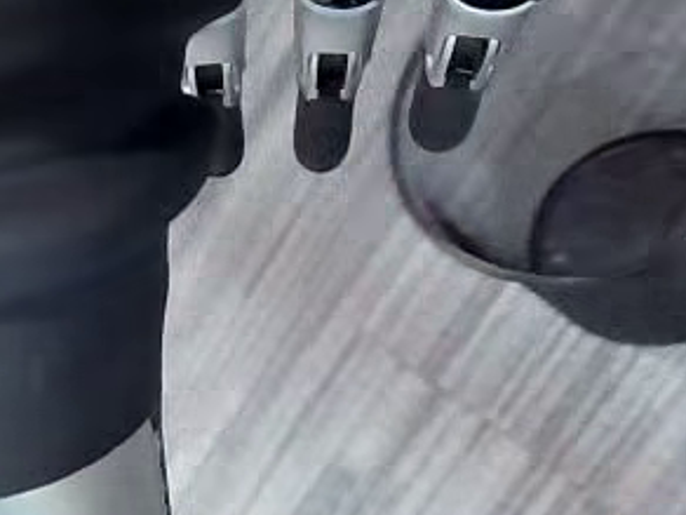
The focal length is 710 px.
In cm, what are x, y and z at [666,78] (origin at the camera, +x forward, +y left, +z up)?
(56.9, -22.7, 12.7)

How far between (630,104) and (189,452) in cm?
47.5

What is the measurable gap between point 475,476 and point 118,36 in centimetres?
55.7

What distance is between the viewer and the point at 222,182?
0.747 metres

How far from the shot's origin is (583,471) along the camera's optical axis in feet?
1.744

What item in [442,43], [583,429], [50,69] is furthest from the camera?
[583,429]

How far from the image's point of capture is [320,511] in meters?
0.597

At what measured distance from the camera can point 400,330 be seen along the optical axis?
0.615 meters

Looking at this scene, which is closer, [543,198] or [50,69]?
[50,69]

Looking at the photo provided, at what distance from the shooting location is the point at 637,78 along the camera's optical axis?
0.576 metres

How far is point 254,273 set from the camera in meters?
0.694

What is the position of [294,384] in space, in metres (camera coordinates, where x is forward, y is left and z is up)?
(0.641, 0.044, -0.116)

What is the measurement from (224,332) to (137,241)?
0.653m

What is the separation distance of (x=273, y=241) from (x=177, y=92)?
0.649m

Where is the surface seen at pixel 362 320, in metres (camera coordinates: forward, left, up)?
(0.633, -0.017, -0.056)

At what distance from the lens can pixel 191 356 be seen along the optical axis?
0.700m

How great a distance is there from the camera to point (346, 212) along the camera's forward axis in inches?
26.43

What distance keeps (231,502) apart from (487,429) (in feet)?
0.790

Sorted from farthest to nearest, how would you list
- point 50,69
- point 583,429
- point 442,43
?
point 583,429
point 442,43
point 50,69

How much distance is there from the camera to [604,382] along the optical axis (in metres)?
0.545

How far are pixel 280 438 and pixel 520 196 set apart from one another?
0.286 m

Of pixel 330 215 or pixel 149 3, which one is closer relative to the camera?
pixel 149 3

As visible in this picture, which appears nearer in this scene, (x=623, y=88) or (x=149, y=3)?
(x=149, y=3)
